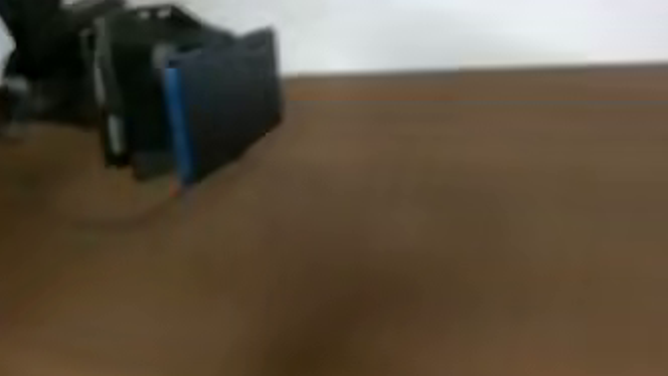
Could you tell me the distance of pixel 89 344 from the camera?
0.623 m

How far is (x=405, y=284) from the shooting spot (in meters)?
0.558

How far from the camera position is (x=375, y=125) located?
2.356 feet

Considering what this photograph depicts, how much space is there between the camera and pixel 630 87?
63.8 centimetres

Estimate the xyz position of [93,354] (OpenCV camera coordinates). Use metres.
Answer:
(-0.230, 0.160, 0.610)

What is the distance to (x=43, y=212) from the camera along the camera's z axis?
80.6cm

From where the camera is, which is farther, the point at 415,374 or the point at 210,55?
the point at 415,374

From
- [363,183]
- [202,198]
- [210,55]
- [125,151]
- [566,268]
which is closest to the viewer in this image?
[210,55]

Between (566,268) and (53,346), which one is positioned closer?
(566,268)

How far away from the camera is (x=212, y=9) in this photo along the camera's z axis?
0.798 m

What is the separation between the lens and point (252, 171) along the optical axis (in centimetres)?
73.0

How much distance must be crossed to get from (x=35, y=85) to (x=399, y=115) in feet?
1.216

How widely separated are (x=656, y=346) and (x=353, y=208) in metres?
0.295

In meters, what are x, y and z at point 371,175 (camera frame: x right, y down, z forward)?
(0.037, -0.011, 0.665)

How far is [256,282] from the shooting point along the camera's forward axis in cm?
61.0

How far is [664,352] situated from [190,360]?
38.1 centimetres

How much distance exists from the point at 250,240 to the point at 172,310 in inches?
4.05

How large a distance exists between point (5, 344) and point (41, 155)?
1.072ft

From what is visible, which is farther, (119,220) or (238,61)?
(119,220)

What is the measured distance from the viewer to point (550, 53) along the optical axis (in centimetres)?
68.1

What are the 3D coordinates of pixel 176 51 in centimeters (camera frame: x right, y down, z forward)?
(-10.2, -8.8, 42.8)

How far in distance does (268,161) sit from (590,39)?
35.4 centimetres

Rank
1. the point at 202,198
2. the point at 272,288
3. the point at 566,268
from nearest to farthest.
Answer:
the point at 566,268, the point at 272,288, the point at 202,198
